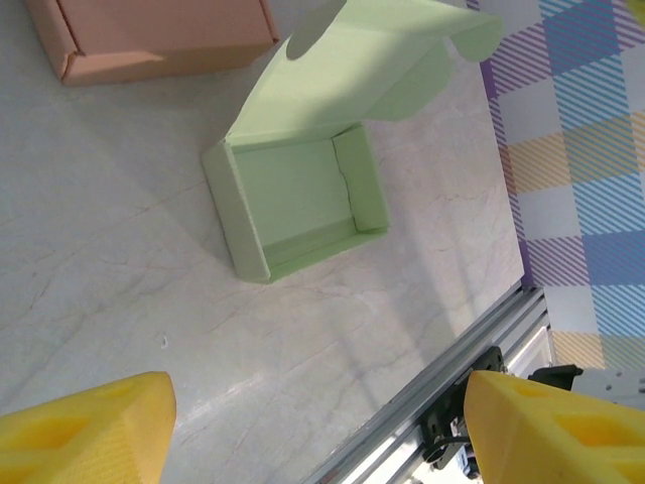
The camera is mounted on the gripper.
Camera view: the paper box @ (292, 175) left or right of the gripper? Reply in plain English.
The paper box @ (292, 175)? left.

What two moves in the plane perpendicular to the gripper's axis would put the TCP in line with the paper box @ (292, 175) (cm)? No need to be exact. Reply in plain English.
Move 2 cm to the left and 3 cm down.

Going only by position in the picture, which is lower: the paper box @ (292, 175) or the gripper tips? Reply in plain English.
In the picture, the gripper tips appear lower than the paper box @ (292, 175).

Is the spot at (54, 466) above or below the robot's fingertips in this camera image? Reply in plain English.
In the camera image, the spot at (54, 466) is below the robot's fingertips.

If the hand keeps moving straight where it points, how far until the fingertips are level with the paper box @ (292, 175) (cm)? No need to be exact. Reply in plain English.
Looks like 28 cm.

